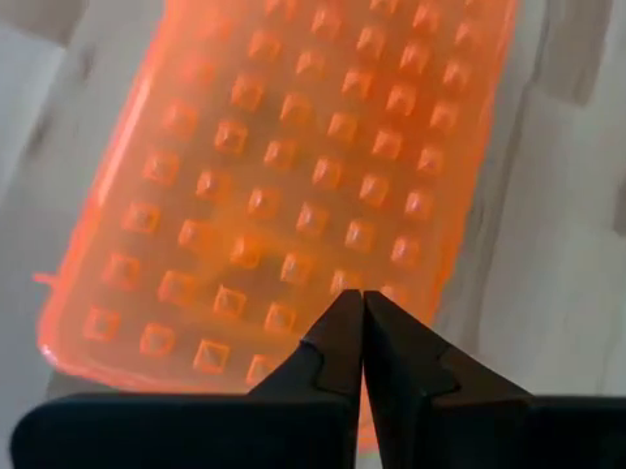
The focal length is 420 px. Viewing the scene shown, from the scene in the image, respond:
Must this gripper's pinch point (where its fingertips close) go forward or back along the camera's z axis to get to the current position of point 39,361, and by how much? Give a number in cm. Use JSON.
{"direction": "forward", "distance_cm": 7.5}

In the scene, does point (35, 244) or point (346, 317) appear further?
point (35, 244)

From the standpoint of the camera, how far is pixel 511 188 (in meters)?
0.226

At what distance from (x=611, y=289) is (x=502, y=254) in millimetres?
70

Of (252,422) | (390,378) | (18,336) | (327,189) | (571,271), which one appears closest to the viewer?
(252,422)

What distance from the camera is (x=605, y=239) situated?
232mm

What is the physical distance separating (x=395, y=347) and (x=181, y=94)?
0.101 m

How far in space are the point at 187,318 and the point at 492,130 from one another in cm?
18.8

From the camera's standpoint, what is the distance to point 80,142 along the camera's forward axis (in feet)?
0.637

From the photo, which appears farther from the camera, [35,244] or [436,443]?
[35,244]

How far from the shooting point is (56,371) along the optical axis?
0.184 metres

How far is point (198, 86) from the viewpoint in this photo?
132 mm

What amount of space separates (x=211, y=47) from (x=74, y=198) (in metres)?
0.103

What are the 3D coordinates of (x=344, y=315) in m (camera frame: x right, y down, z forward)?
(0.007, 0.017, 0.087)

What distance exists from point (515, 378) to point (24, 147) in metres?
0.261

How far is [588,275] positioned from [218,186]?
21.1 cm

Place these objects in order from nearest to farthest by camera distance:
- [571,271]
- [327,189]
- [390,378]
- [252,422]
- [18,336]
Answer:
[252,422]
[390,378]
[327,189]
[18,336]
[571,271]

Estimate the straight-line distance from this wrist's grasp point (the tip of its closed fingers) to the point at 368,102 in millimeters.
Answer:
71

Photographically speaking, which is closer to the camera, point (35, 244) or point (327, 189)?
point (327, 189)

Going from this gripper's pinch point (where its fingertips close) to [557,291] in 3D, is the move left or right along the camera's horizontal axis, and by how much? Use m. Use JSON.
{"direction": "right", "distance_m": 0.119}

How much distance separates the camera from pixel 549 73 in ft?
0.775

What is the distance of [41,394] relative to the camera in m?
0.182

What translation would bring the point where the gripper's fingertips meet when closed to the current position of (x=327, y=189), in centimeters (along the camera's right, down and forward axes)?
(-1.0, -3.4, 2.6)

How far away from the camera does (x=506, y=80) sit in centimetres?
23.1

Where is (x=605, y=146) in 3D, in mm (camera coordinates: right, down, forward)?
(170, -51, 237)

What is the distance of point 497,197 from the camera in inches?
8.81

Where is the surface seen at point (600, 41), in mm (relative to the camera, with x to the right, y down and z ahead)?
(172, -116, 244)
